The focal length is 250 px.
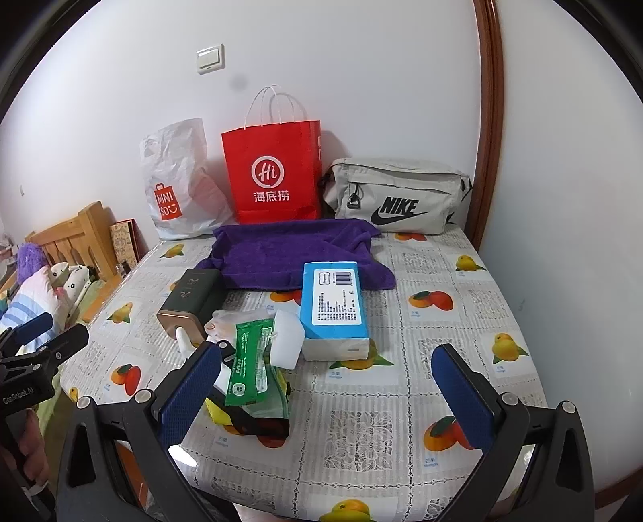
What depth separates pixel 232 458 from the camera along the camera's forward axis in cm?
21.1

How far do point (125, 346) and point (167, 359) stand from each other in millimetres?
118

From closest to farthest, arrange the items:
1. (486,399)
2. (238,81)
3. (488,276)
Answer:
(486,399), (488,276), (238,81)

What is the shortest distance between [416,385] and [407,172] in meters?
0.474

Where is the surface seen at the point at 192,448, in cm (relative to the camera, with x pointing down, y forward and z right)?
(21.5, 21.3, -16.5)

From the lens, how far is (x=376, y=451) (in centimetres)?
22.4

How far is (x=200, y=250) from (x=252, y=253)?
158mm

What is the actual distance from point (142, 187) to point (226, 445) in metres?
0.909

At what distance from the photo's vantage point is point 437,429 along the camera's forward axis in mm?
236

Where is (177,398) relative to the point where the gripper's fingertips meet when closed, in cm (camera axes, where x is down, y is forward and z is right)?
(0.7, -6.3, -5.3)

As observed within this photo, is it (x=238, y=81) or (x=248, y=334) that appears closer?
(x=248, y=334)

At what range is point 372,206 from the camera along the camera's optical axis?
1.873 ft

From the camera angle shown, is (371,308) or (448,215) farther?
(448,215)

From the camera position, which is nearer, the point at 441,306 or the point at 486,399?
the point at 486,399

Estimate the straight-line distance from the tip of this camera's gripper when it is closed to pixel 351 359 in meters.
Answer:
0.218

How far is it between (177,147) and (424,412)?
70.7 cm

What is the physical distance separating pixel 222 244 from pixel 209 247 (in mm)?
69

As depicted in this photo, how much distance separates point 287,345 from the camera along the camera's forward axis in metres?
0.265

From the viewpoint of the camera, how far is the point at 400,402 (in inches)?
10.66

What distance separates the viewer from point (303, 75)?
1.653 ft

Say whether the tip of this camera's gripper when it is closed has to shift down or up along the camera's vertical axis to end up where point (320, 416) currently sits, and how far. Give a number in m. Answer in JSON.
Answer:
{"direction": "down", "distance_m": 0.138}

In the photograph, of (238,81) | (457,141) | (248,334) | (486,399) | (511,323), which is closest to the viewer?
(486,399)

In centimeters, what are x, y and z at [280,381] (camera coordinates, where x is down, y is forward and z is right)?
(12.7, 26.6, -5.4)

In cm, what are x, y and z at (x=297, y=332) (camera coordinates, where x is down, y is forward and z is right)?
(6.7, 27.1, -3.2)

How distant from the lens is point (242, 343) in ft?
0.975

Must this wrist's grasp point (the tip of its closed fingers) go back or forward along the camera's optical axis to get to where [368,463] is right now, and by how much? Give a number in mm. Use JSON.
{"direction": "forward", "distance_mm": 84}

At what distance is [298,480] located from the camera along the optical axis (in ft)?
0.648
